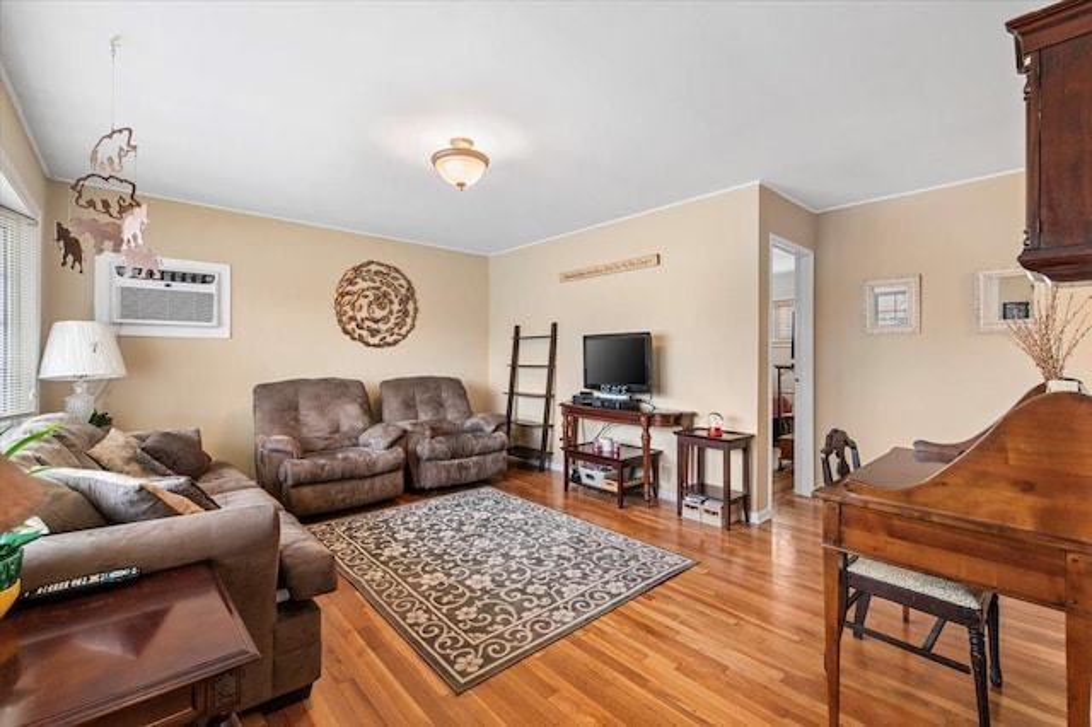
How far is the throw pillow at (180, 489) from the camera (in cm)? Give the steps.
Endpoints: (155, 477), (218, 508)
True size ≈ 25.8 cm
Apparent size = sqrt((218 - 155)^2 + (508 - 477)^2) = 70 px
Focal length ≈ 480 px
Depth = focal length * true size / apparent size = 480 * 25.8 / 70 = 176.9 cm
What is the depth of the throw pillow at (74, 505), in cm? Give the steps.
Endpoints: (37, 516), (102, 516)
True size ≈ 19.6 cm
Apparent size = 102 - 37 = 65 px
Depth = focal length * true size / apparent size = 480 * 19.6 / 65 = 144.7 cm
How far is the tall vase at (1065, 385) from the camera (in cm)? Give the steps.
Endpoints: (1045, 385), (1084, 386)
True size ≈ 12.8 cm
Apparent size = sqrt((1084 - 1045)^2 + (386 - 385)^2) = 39 px
Depth = focal length * true size / apparent size = 480 * 12.8 / 39 = 157.5 cm
